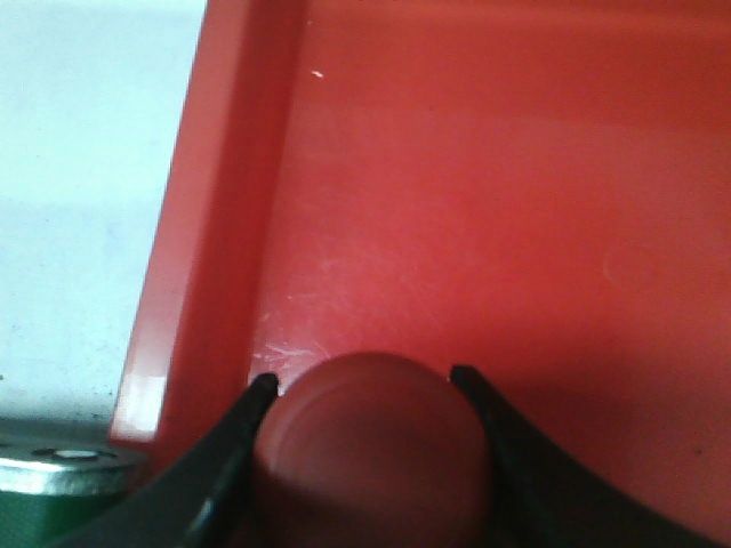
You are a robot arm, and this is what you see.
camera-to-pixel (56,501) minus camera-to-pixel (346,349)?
-0.073 m
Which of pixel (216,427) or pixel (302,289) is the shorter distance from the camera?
Pixel (216,427)
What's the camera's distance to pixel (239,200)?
0.167 m
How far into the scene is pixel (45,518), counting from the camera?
0.099 m
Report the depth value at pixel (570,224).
0.180 m
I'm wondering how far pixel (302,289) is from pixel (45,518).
0.094 m
